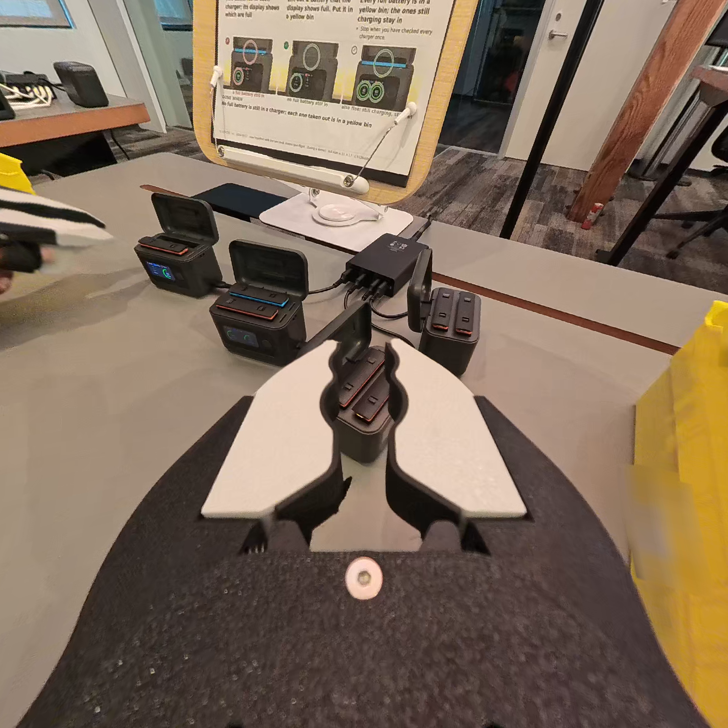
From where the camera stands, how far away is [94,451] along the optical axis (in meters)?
0.232

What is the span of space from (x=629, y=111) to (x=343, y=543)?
2658 millimetres

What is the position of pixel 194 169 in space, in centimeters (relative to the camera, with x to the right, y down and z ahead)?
(-36.5, -42.0, 65.8)

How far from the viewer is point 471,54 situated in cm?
291.7

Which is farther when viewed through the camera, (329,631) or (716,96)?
(716,96)

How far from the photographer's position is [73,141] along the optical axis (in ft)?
2.015

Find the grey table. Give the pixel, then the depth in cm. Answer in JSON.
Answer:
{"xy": [118, 394], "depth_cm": 26.7}

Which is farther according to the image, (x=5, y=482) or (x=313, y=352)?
(x=5, y=482)

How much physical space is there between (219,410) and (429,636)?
0.254 m

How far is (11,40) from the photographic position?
98.25 inches

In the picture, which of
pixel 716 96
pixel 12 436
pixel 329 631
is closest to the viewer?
pixel 329 631

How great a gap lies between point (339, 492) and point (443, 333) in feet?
0.676

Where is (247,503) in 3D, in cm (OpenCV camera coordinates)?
(-2.5, 2.9, 6.4)

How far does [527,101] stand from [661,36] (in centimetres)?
155.2

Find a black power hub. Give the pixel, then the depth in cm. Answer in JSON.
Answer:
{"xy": [388, 256], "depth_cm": 39.0}

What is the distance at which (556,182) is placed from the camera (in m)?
2.767

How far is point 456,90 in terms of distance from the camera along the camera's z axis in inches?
125.59

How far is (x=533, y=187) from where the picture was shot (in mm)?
2651

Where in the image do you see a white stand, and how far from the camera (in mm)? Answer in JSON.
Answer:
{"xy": [339, 214], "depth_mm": 504}

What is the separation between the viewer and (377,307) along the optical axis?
362mm
